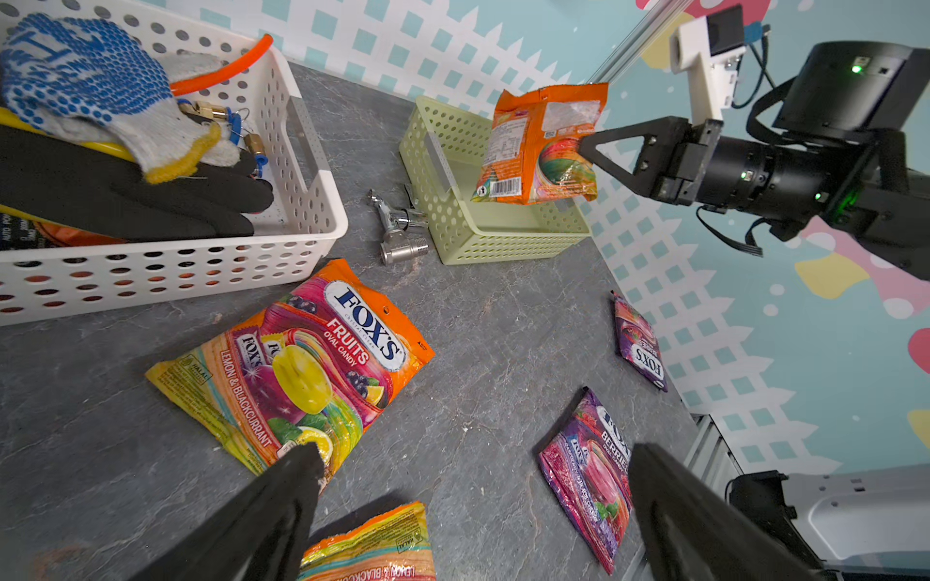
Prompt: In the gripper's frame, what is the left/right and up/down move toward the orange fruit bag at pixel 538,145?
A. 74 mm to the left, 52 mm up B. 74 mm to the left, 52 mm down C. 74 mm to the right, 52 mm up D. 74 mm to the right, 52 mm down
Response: C

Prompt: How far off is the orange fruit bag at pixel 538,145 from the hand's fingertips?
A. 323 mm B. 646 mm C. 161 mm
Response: A

